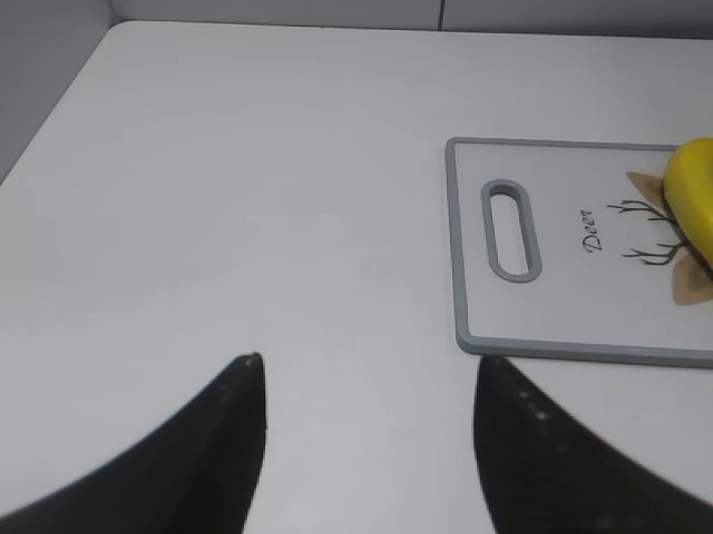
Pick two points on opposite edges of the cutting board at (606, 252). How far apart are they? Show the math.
Real size ≈ 18.6 cm
Endpoints: (451, 247), (692, 256)
Apparent size = √((692 − 451)² + (256 − 247)²) = 241 px
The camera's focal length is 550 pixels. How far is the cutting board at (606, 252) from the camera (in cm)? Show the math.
Distance = focal length × real size / apparent size = 550 × 18.6 / 241 = 42.4 cm
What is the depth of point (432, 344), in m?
0.381
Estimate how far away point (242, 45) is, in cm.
62.3
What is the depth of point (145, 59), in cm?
60.2
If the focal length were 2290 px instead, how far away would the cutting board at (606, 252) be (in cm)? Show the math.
Distance = focal length × real size / apparent size = 2290 × 18.6 / 241 = 176.7 cm
